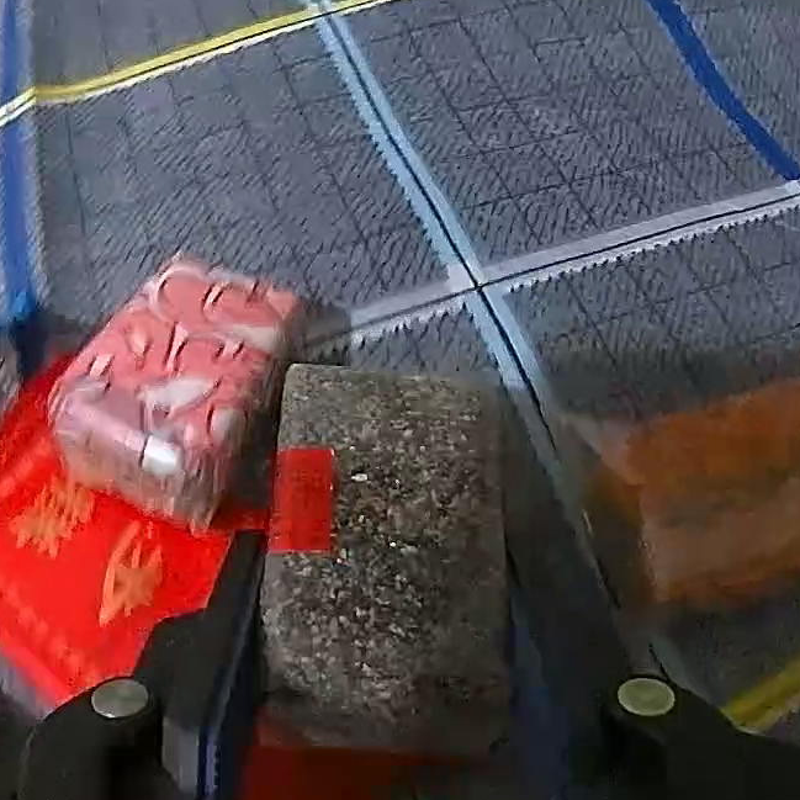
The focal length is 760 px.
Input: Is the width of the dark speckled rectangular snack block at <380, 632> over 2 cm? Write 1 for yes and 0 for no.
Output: 1
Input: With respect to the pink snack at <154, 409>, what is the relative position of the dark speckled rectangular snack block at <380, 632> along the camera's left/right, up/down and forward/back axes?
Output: right by 3.7 cm, down by 2.8 cm, back by 2.4 cm
